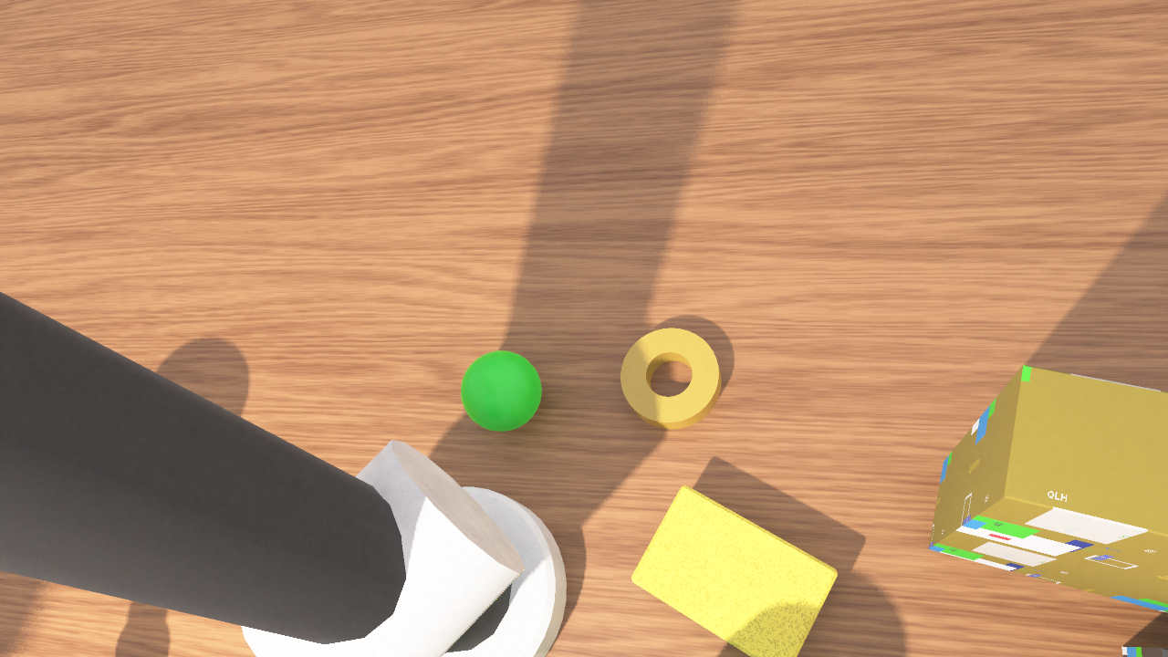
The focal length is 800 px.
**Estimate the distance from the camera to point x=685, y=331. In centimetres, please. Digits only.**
55.7

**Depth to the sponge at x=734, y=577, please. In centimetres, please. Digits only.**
47.7

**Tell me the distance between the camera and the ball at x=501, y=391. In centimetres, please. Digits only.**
53.7

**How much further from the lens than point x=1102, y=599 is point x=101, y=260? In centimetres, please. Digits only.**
28.3

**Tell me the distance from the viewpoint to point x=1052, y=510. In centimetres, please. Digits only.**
30.6

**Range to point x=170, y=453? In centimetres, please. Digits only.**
26.9

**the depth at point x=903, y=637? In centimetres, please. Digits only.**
47.6

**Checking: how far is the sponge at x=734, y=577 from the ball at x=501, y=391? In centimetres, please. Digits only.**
18.9

